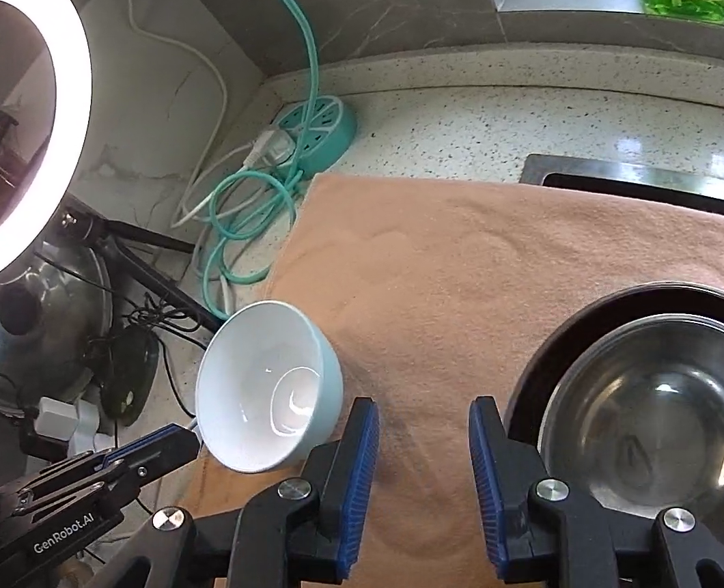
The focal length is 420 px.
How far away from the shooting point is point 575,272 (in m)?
0.237

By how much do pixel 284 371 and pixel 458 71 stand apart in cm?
34.2

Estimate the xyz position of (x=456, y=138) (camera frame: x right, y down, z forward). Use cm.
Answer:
(8.8, -15.1, 38.1)

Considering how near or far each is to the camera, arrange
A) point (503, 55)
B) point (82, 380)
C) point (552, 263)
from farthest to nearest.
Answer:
point (82, 380)
point (503, 55)
point (552, 263)

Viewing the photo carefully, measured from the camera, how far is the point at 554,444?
0.486ft

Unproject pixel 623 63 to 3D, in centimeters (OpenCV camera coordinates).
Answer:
(22.4, -20.9, 28.0)

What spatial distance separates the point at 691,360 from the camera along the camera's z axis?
5.28 inches

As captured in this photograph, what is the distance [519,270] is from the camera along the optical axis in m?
0.258

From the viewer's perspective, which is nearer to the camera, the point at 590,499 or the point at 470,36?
the point at 590,499

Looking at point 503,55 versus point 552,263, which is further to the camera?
point 503,55

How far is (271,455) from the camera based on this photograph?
0.831 feet

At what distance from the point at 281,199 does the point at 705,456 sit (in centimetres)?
42.5

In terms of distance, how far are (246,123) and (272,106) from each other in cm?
5.2

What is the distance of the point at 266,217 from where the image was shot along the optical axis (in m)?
0.453

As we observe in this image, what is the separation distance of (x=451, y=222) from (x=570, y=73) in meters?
0.205

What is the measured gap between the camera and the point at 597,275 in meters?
0.229

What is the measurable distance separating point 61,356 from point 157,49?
0.431 m

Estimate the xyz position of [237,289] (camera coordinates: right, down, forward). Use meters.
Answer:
(-0.135, -0.005, 0.442)

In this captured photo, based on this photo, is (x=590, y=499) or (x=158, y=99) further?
(x=158, y=99)

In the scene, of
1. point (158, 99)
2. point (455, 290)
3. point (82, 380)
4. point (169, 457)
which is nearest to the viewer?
point (169, 457)

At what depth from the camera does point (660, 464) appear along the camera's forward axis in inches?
5.39

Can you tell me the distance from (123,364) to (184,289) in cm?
13.1

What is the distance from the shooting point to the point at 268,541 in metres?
0.065
